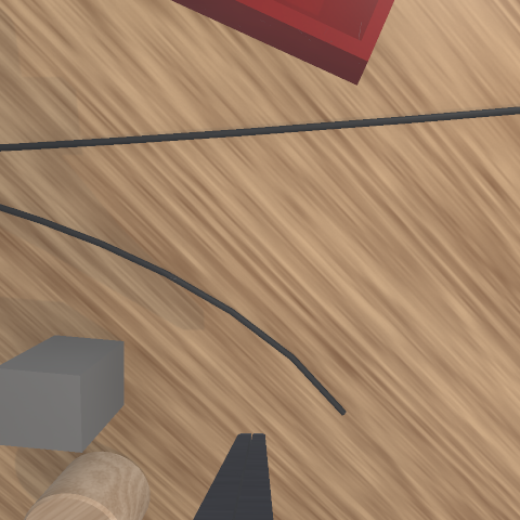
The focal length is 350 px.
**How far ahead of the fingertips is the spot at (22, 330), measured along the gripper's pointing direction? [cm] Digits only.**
5.1

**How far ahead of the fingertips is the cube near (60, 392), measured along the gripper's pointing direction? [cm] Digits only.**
1.6

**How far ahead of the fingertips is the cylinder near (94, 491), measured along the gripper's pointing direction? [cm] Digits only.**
2.6

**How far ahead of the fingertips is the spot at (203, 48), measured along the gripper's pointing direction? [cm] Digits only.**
5.2

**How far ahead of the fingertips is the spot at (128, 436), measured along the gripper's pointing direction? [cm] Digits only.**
5.0

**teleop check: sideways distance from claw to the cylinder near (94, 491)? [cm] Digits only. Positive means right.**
-7.8

